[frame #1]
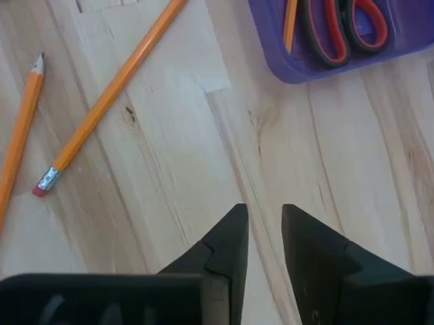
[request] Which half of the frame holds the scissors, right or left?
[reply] right
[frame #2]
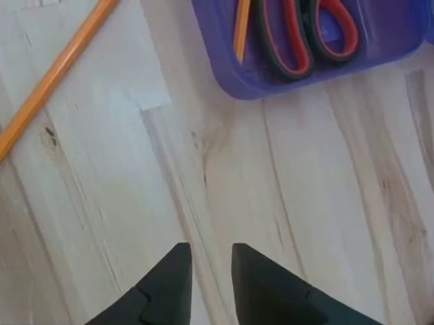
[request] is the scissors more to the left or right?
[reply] right
